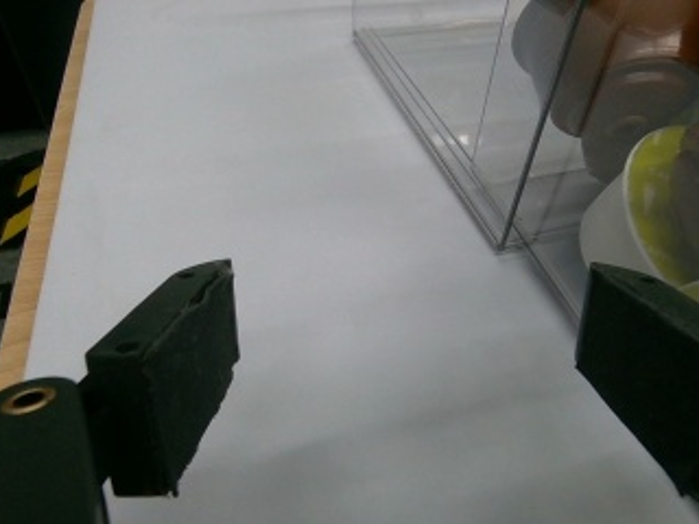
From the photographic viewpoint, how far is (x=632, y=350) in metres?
0.090

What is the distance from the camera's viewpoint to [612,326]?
9.6cm

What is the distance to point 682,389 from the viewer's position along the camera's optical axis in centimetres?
7.8

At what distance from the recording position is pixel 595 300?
10.6 centimetres

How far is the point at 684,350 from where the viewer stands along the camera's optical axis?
78mm

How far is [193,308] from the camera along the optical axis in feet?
0.256

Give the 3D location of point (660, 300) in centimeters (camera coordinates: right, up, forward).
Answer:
(6.0, -0.7, 8.9)

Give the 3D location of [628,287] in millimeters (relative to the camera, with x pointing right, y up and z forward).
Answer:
(56, -5, 93)

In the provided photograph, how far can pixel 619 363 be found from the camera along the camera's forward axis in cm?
9.4

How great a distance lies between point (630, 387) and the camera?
9.1 cm

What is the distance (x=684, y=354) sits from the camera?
0.256ft

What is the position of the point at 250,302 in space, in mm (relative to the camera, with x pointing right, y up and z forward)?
(-44, -18, 213)

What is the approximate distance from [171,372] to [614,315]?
8.4cm
